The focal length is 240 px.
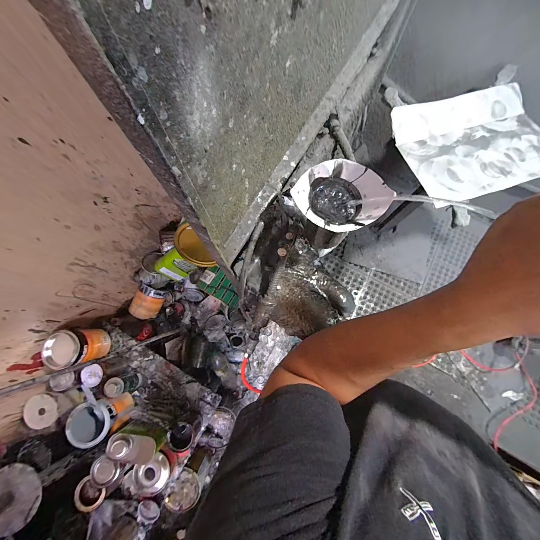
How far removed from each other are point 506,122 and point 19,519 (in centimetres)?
168.4

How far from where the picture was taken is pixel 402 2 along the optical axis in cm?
85.9

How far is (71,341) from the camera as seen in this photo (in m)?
0.68

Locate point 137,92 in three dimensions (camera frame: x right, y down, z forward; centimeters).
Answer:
(-7.3, -9.8, 13.0)

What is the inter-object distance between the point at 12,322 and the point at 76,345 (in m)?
0.16

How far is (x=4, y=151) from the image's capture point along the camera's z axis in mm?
423

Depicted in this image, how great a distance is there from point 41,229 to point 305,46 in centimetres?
65.3

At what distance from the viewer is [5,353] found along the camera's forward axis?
611mm

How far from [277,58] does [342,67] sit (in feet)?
1.03

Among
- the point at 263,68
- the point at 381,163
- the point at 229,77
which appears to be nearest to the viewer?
the point at 229,77

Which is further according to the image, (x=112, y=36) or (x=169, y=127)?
(x=169, y=127)

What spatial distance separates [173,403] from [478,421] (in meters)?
1.52

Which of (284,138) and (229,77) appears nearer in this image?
(229,77)

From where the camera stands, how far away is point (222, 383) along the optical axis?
1.13 m

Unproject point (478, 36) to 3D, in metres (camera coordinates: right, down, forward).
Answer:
(0.782, -0.874, 0.881)

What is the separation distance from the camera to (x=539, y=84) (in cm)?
91.2

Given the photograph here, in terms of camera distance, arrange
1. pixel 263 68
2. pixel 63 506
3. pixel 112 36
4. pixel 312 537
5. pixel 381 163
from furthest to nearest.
pixel 381 163
pixel 63 506
pixel 263 68
pixel 312 537
pixel 112 36

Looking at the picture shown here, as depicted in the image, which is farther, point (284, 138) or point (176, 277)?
point (176, 277)

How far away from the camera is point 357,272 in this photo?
143.0 cm

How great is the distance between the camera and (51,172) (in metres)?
0.51

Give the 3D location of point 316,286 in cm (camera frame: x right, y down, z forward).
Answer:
(10.6, 3.8, 53.2)

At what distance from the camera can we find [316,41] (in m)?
0.32

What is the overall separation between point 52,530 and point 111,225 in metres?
0.81
